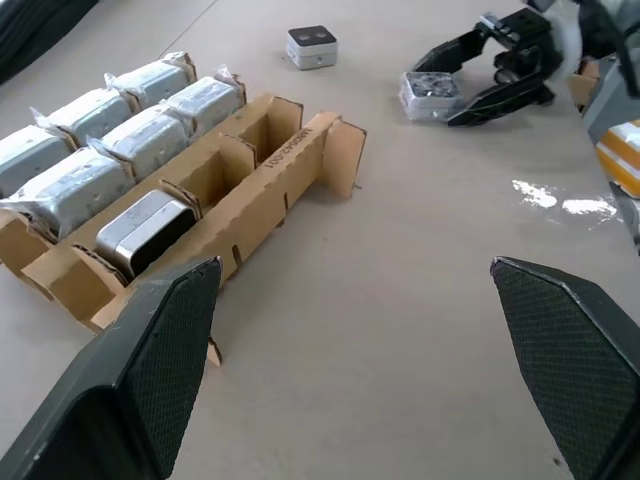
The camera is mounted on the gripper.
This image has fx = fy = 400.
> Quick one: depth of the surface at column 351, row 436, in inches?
approx. 6.4 in
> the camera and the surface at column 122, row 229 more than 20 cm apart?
no
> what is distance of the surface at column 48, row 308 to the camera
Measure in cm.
approx. 19.2 cm
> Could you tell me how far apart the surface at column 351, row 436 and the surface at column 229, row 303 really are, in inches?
approx. 3.4 in
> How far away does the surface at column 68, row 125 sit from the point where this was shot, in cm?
approx. 21.1 cm
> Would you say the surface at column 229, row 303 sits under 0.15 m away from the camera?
no
